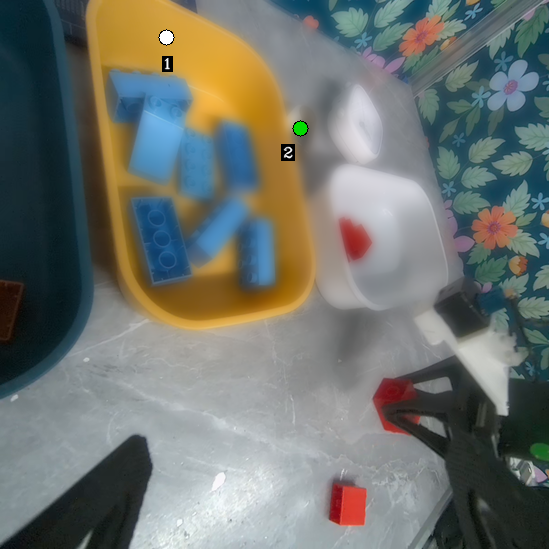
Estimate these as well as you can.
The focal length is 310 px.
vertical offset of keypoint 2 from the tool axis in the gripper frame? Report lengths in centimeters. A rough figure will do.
up by 7 centimeters
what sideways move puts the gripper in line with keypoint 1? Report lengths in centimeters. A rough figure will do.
left by 12 centimeters
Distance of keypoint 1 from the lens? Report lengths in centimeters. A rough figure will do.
26 centimeters
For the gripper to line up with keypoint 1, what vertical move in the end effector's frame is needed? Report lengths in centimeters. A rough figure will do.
up by 14 centimeters
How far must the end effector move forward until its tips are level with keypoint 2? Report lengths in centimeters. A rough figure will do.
37 centimeters
